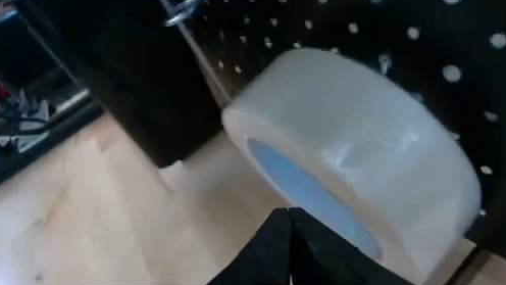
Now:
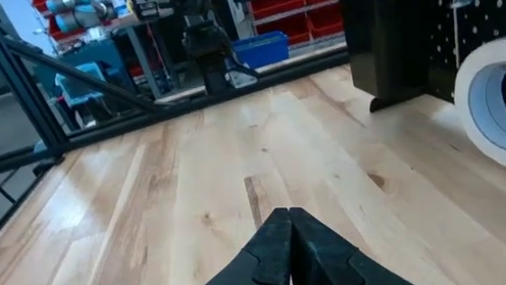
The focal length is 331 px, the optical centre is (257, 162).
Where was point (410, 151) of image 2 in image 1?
[225, 237]
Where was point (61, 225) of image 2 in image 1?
out of view
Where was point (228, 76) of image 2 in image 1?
[3, 138]
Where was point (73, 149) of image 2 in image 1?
out of view
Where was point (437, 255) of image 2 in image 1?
out of view
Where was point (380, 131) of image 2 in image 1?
[192, 197]
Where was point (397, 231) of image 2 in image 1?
out of view
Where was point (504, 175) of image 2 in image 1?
hidden
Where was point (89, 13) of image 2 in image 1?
out of view
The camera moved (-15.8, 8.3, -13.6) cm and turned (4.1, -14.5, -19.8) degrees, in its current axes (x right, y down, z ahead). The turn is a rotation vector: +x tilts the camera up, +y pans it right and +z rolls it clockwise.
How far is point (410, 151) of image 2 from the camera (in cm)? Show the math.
In image 1: (225, 237)
Lens distortion: small
Corrected for the turn = (225, 237) rotated by (-4.1, 14.5, 19.8) degrees = (280, 261)
Parallax in x = 280 - 410 = -130 px
Pixels from centre = 280 - 257 = 23 px
Depth = (focal length · move right - pixels from centre · move ahead) / parallax = (331 · (-15.8) - 23 · (-13.6)) / (-130) = (-5229.8 - (-312.8)) / (-130) = -4917 / (-130) = 37.8 cm
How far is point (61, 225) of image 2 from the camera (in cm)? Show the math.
In image 1: out of view, so can't triangulate
Depth by eye ≈ 44.2 cm
